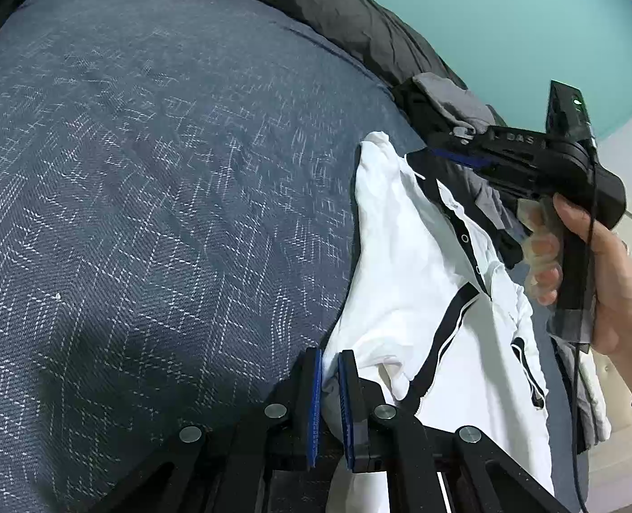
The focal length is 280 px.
**Question:** What distance separates the point at (x=336, y=491) from the point at (x=264, y=192)?
[A] 28 centimeters [B] 51 centimeters [C] 15 centimeters
**Answer:** C

**Question:** Could you estimate how far the point at (x=409, y=115) is from the camera?
[A] 87 centimeters [B] 56 centimeters [C] 137 centimeters [D] 35 centimeters
**Answer:** B

**Question:** Relative to the camera, is the point at (x=374, y=81) nearer than the point at (x=302, y=233)?
[A] Yes [B] No
**Answer:** B

**Question:** Range to the point at (x=336, y=491)?
[A] 9 centimeters [B] 16 centimeters
**Answer:** A

**Question:** Which lies at the greater depth: the point at (x=264, y=192) or the point at (x=312, y=90)?
[A] the point at (x=312, y=90) [B] the point at (x=264, y=192)
**Answer:** A

